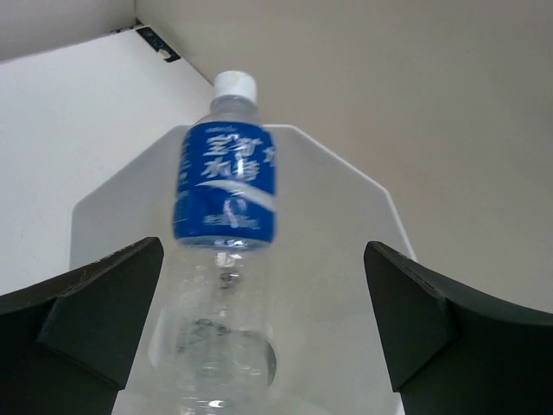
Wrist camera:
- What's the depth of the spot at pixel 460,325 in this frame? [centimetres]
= 7.4
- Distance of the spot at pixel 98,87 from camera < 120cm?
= yes
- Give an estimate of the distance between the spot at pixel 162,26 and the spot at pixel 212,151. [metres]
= 0.617
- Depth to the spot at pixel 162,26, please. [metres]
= 0.665
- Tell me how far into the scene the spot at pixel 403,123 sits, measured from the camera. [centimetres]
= 43.2
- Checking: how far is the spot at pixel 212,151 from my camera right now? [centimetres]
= 18.5
